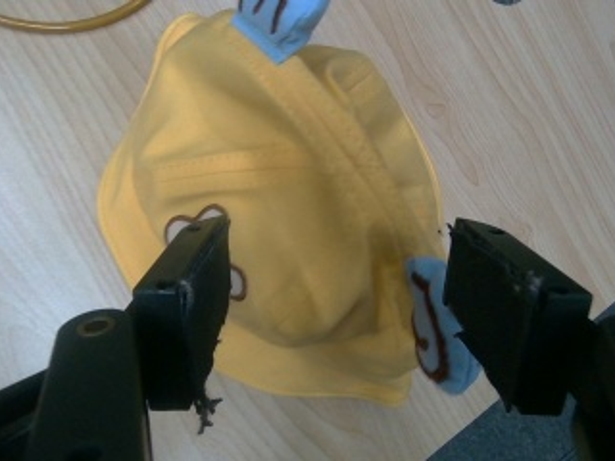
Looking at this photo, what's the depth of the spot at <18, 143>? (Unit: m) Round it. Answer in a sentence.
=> The depth of the spot at <18, 143> is 0.22 m.
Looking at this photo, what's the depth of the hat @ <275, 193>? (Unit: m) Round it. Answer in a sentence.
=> The depth of the hat @ <275, 193> is 0.14 m.
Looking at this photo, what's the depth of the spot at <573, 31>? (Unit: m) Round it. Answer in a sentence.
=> The depth of the spot at <573, 31> is 0.32 m.
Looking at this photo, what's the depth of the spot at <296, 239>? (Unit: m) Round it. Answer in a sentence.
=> The depth of the spot at <296, 239> is 0.14 m.
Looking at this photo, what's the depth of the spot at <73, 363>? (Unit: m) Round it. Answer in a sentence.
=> The depth of the spot at <73, 363> is 0.06 m.
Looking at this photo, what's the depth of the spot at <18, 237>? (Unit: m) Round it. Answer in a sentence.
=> The depth of the spot at <18, 237> is 0.22 m.
